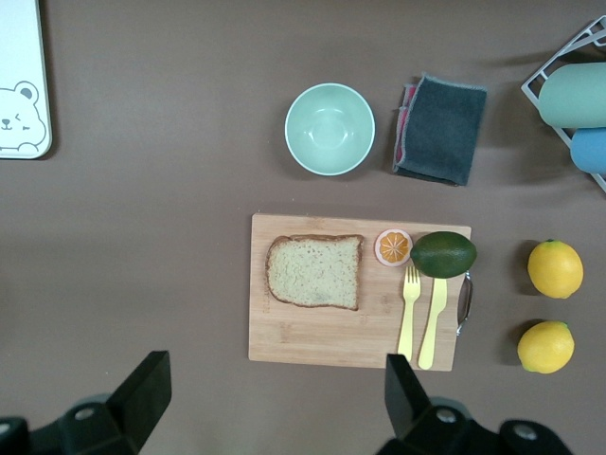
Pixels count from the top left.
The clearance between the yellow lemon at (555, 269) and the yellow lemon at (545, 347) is 4.2 cm.
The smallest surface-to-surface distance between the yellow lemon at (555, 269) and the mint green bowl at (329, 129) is 28.9 cm.
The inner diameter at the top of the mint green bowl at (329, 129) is 11.0 cm.
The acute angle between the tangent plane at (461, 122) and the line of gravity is 85°.
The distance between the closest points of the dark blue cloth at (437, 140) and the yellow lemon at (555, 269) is 14.2 cm.
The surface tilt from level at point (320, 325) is 1°.
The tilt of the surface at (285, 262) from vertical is 89°.
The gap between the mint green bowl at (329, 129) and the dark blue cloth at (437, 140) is 3.5 cm.
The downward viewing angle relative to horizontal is 81°.
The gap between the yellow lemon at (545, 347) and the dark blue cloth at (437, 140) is 24.6 cm.
